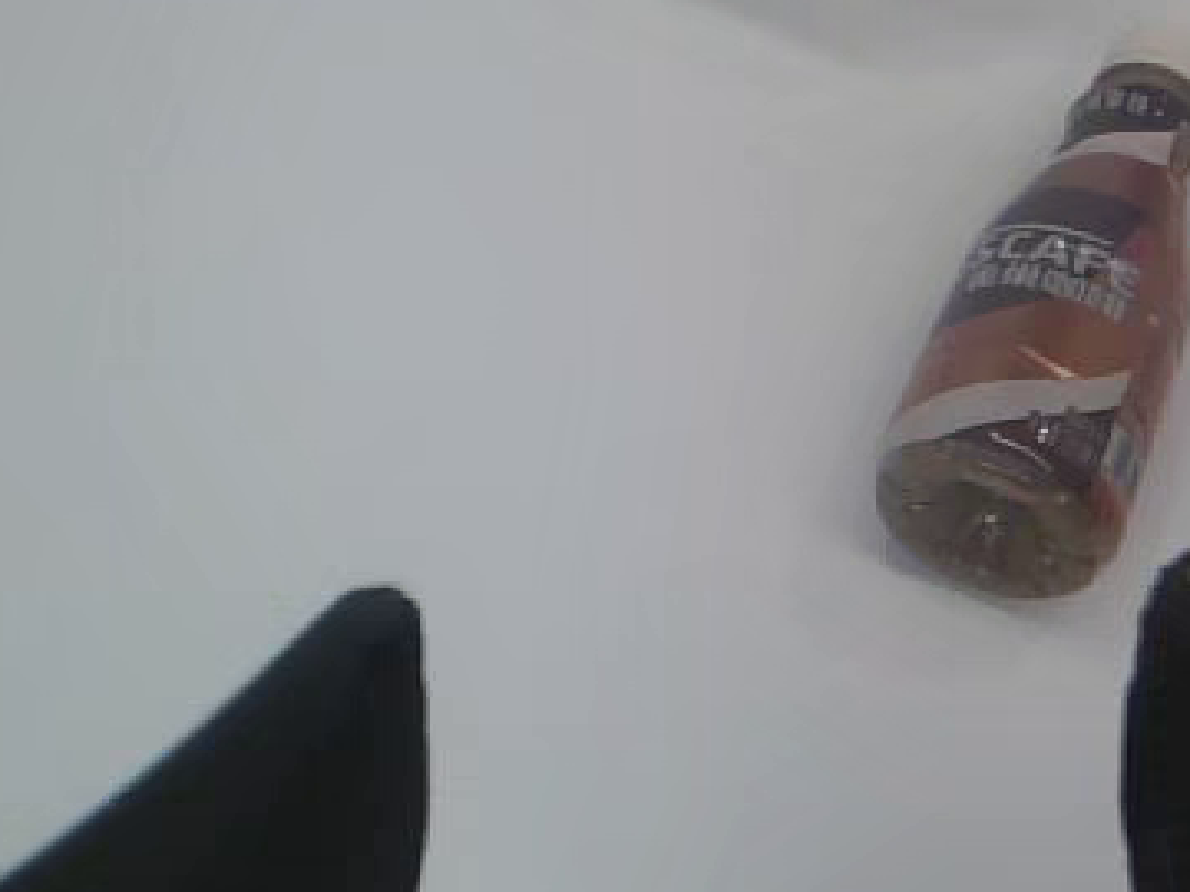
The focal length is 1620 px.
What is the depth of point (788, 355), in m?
0.432
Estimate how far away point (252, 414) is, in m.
0.419
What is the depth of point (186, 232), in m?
0.456
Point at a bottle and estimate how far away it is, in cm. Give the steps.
Pixel: (1026, 417)
Opposite edges: (958, 277), (1181, 350)
Size in pixels = √((1181 − 958)² + (350 − 277)²) = 235 px
Real size ≈ 5.6 cm
Distance from the camera = focal length × real size / size in pixels = 1620 × 5.6 / 235 = 38.6 cm
